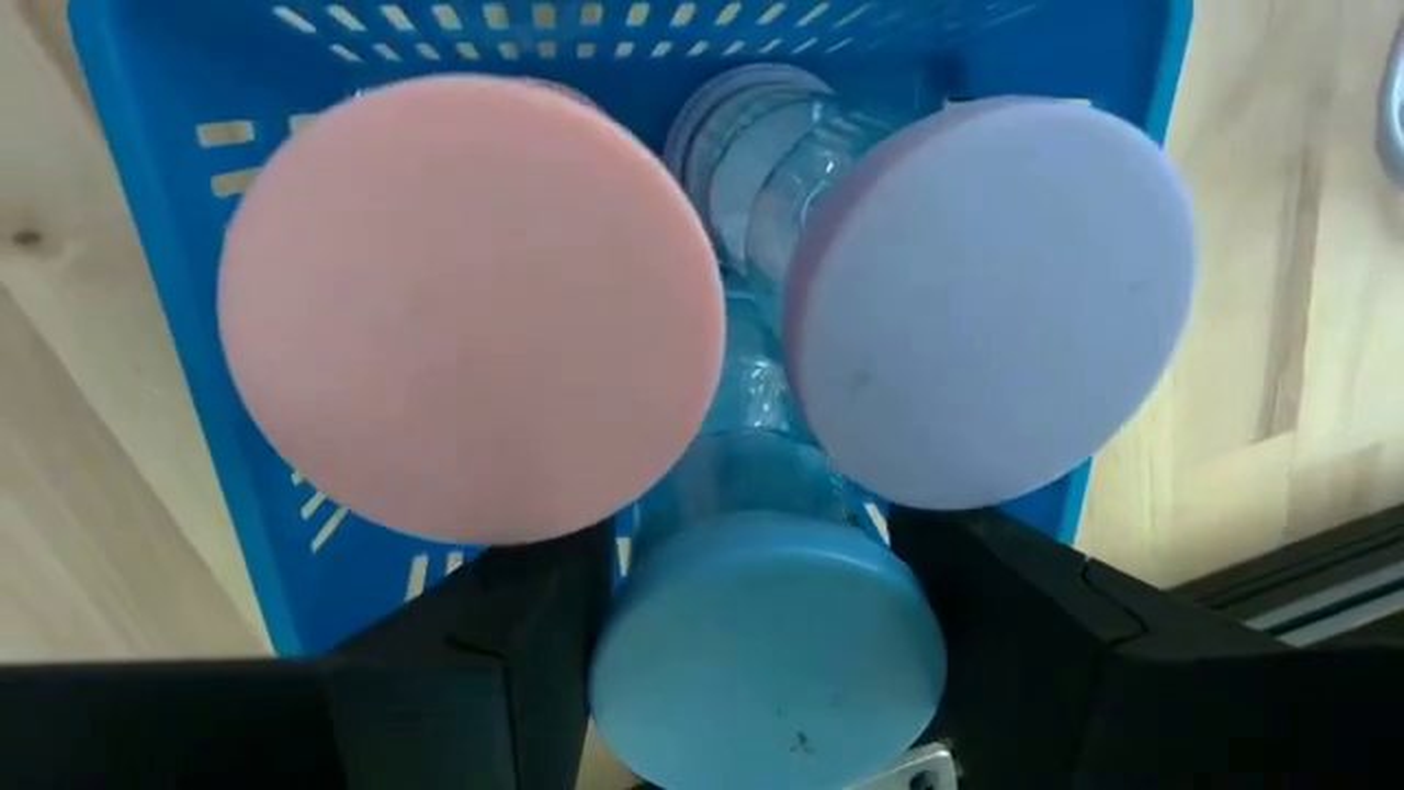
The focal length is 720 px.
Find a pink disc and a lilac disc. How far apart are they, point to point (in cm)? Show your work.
Pink disc: at (474, 308), depth ≈ 6.0 cm
Lilac disc: at (990, 297), depth ≈ 6.7 cm
Offset across the image ≈ 4.7 cm
Depth offset = 6.7 − 6.0 = 0.7 cm
Total distance = √(offset across the image² + depth offset²) = √(4.7² + 0.7²) = 4.8 cm
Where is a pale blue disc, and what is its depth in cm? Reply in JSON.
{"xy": [766, 646], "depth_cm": 7.7}
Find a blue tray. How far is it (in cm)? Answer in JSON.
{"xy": [220, 88], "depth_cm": 9.7}
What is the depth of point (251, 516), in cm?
11.0
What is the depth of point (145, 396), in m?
0.157
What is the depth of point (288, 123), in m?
0.109
